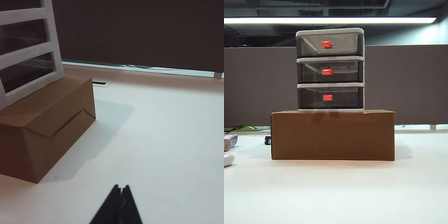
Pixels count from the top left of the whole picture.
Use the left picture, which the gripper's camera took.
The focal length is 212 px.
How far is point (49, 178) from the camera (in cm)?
29.7
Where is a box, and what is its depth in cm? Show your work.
Location: (42, 128)
Edge pixels: (25, 97), (59, 159)
Span in pixels = √((59 - 25)² + (159 - 97)²) = 71 px
Actual span ≈ 10.1 cm
Distance from the camera = focal length · actual span / span in pixels = 212 · 10.1 / 71 = 30.2 cm
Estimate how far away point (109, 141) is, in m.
0.372
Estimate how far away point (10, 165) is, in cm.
28.0
